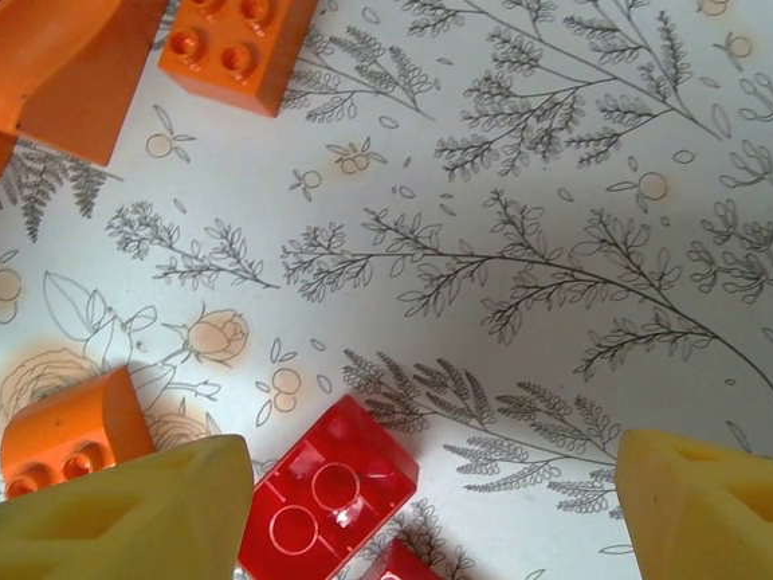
- Suppose the orange six-stud brick at (240,20) gets flicked horizontally so it leaves the picture as soon as possible. Does it go right or left?
- left
- Taking the top-left corner as the origin, which would have the maximum y pixel coordinate, the orange six-stud brick at (240,20) or the red brick at (330,500)?
- the red brick
- Would a rightward sideways sweep of the gripper, in the camera's view, be the direction that could clip the orange six-stud brick at (240,20)?
- no
